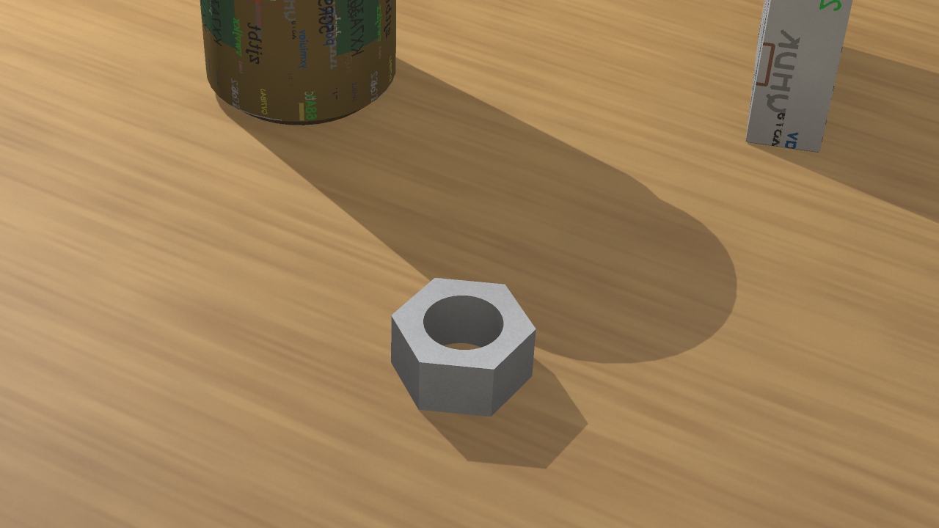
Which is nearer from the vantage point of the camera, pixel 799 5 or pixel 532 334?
pixel 532 334

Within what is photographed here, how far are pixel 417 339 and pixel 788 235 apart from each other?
15.1 cm

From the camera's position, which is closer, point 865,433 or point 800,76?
point 865,433

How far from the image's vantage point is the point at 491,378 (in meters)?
0.48

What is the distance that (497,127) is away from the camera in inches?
23.82

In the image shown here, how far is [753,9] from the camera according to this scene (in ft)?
2.22

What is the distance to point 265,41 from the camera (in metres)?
0.57

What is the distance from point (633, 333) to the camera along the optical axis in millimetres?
522

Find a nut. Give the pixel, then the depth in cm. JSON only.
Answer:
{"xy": [467, 323], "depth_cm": 51.0}

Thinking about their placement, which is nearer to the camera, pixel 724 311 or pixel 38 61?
pixel 724 311

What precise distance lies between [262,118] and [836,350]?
0.23 m

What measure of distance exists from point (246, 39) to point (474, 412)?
171 mm

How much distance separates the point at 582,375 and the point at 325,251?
0.334 ft

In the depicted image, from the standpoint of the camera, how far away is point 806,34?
568mm

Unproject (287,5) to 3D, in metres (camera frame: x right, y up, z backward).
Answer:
(-0.063, 0.090, -0.561)

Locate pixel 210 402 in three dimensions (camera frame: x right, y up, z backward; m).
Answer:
(-0.079, -0.042, -0.492)

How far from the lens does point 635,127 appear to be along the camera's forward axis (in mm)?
608

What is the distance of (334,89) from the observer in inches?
23.16
